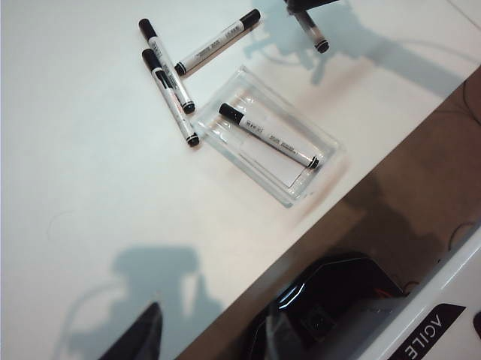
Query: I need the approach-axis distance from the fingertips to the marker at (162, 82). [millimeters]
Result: ~386 mm
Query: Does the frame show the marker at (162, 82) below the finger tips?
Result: no
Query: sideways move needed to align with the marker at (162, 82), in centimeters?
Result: left 10.4 cm
